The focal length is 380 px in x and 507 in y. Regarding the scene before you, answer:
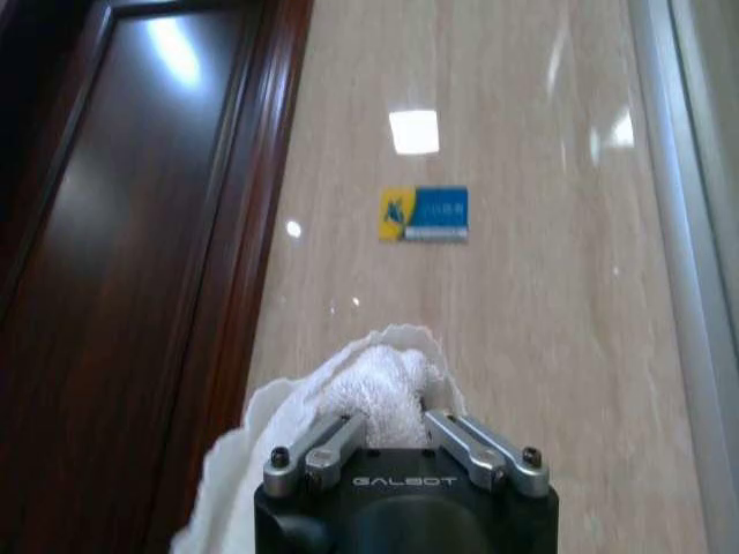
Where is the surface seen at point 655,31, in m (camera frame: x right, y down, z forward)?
(0.370, -0.247, 0.495)

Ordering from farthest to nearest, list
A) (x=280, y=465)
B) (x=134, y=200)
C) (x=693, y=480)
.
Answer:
(x=134, y=200) > (x=693, y=480) > (x=280, y=465)

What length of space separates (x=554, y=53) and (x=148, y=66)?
855 mm

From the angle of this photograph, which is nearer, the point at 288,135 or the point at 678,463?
the point at 678,463

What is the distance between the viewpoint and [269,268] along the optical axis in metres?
0.532

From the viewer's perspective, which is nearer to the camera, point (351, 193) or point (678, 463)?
point (678, 463)

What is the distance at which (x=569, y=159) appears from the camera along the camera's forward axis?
0.492 metres

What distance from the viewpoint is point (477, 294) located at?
46.9 centimetres

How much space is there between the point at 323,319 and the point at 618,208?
387mm

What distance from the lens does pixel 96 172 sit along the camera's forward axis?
80.7 centimetres

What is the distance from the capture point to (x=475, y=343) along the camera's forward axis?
0.455 metres

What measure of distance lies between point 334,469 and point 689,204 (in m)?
0.498

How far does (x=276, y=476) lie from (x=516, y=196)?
0.452m

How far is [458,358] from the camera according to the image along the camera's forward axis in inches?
17.86

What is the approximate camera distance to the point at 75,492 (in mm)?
604

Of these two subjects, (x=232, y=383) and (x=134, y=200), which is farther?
(x=134, y=200)

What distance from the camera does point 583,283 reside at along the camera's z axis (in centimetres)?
45.1

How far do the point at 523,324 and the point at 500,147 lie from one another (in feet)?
0.624

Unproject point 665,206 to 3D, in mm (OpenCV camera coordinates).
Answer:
(350, -67, 451)

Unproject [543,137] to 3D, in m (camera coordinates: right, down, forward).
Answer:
(0.228, -0.145, 0.508)

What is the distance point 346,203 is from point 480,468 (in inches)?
17.33

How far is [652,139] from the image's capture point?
0.472 m

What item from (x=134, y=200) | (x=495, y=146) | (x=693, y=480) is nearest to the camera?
(x=693, y=480)
